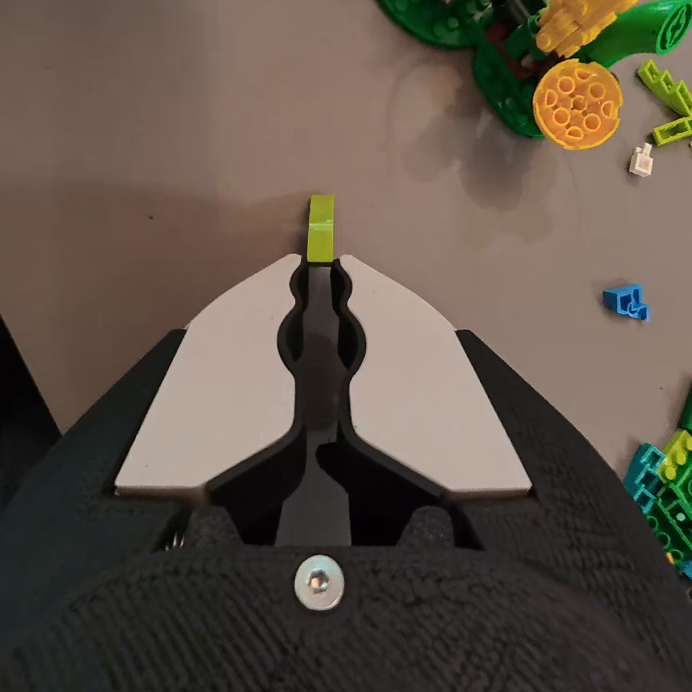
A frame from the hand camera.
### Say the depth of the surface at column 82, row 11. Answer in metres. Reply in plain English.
The surface at column 82, row 11 sits 0.123 m from the camera.

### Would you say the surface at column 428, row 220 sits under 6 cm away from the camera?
No.

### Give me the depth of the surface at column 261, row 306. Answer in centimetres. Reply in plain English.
The surface at column 261, row 306 appears at a camera distance of 10.1 cm.

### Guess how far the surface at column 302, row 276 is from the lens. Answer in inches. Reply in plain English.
Seen from the camera, the surface at column 302, row 276 lies at a depth of 4.7 in.

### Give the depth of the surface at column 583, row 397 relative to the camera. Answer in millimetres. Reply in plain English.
Along the camera's viewing axis, the surface at column 583, row 397 is 178 mm out.

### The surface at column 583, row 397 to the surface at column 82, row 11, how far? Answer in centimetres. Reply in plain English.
The surface at column 82, row 11 lies at a distance from the surface at column 583, row 397 of about 23.1 cm.

